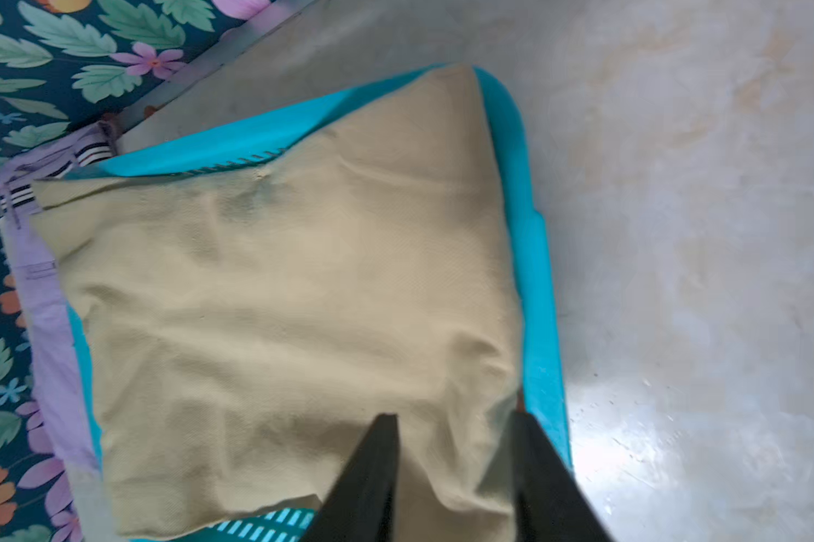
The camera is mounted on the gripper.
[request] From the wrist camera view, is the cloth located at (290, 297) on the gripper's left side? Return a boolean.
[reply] True
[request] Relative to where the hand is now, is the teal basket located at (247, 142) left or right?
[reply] Left.
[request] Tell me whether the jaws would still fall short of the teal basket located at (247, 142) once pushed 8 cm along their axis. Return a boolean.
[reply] True
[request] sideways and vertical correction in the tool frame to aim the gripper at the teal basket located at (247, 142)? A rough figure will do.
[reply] Left by 0.10 m, up by 0.04 m.
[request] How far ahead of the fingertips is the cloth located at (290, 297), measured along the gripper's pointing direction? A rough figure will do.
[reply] 0.10 m.
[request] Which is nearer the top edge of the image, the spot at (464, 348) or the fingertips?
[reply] The spot at (464, 348).
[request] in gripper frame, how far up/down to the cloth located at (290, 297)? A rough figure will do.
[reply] Down by 0.03 m.
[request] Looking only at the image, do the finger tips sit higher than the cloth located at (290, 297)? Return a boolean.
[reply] False.
